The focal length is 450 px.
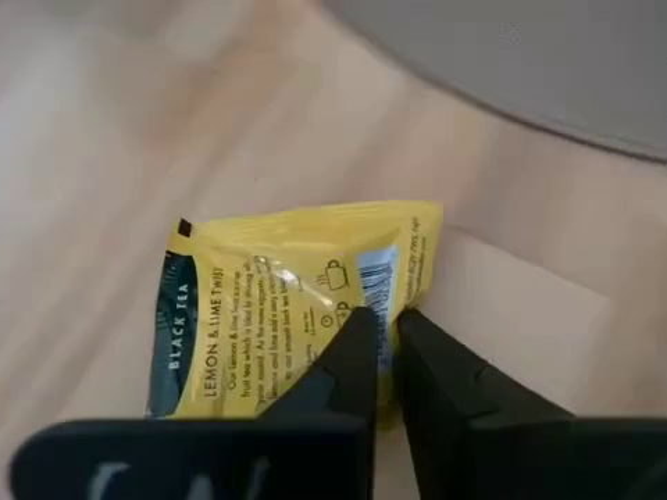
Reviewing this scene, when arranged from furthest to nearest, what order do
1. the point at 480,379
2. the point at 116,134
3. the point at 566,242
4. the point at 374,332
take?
the point at 116,134, the point at 566,242, the point at 374,332, the point at 480,379

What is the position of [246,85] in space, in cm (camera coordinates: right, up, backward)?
(-2.6, 4.9, -13.4)

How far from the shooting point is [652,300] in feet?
0.345

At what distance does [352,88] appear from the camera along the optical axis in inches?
5.15

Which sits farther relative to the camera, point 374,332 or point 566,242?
point 566,242

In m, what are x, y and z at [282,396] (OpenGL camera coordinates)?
(-0.007, -0.021, -0.065)

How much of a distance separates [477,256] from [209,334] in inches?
2.67

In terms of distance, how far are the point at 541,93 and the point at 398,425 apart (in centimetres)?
9.8

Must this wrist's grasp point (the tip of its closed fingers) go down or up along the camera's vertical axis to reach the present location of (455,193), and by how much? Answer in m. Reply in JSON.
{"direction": "up", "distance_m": 0.035}

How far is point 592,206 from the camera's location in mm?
114

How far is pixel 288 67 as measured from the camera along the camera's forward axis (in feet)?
0.443

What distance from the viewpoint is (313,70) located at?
13.4 cm

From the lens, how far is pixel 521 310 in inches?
4.22

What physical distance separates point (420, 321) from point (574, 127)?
7.3 centimetres

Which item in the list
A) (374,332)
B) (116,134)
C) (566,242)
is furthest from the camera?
(116,134)

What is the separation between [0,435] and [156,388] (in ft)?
0.140

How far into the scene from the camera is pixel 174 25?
0.472ft

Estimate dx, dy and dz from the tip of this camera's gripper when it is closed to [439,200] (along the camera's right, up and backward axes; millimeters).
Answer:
(15, 33, -9)

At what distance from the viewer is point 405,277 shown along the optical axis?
106 millimetres

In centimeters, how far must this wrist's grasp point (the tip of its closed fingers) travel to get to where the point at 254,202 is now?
4.9

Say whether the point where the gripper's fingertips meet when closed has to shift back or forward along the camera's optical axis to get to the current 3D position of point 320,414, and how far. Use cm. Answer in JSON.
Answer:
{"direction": "back", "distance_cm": 4.9}

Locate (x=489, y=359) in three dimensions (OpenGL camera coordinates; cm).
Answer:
(3.7, -2.6, -10.4)

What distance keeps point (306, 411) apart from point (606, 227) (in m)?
0.093

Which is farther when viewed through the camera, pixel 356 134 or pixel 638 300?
pixel 356 134

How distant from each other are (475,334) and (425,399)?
3.7 centimetres

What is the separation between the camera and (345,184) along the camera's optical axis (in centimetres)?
12.2
